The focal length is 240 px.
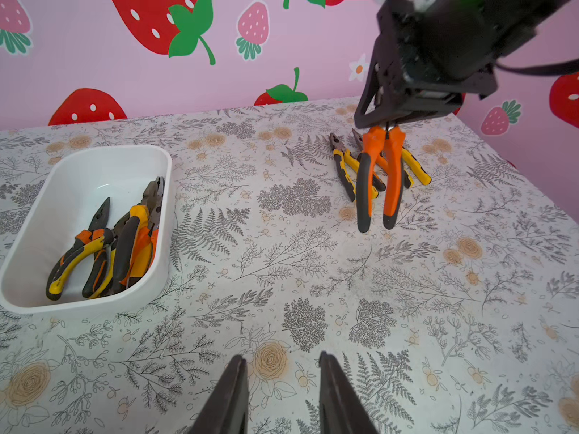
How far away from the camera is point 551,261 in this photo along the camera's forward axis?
1.216 ft

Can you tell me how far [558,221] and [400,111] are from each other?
0.445 meters

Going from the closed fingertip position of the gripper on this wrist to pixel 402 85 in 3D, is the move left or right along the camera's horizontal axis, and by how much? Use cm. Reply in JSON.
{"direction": "right", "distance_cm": 8.1}

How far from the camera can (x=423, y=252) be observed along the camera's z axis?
36.4 centimetres

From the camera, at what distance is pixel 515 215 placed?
16.52 inches

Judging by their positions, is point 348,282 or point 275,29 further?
point 275,29

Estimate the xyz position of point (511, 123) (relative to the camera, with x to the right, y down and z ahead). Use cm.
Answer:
(51.0, -20.1, 56.3)

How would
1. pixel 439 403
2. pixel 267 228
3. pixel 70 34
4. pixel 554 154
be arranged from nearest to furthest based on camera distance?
pixel 439 403, pixel 267 228, pixel 70 34, pixel 554 154

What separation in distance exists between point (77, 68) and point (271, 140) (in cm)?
37.9

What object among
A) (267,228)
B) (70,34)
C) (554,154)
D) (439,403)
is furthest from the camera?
(554,154)

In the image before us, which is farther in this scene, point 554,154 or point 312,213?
point 554,154

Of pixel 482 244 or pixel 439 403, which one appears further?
pixel 482 244

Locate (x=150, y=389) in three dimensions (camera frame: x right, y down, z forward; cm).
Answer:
(-14.7, 17.2, 25.3)

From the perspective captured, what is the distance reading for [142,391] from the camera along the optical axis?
0.827 ft

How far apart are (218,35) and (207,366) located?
0.550m

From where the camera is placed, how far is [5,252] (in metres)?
0.328

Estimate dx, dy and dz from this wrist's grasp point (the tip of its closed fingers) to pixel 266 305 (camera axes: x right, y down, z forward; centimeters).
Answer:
(-3.0, 5.4, 21.5)

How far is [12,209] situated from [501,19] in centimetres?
59.4

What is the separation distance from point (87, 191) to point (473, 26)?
491 mm

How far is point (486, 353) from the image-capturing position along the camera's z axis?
11.43 inches

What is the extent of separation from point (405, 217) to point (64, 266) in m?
0.473

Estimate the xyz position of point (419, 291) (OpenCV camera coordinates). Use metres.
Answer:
(0.178, 0.097, 0.330)

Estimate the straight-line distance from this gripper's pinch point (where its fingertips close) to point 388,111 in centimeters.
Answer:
19.5

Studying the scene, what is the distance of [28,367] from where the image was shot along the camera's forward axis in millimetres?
259

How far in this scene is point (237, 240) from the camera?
14.17 inches

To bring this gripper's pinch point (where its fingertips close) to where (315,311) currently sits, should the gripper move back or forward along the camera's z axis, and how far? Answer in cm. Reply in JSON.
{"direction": "forward", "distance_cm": 21.5}

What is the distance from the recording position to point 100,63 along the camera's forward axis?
18.50 inches
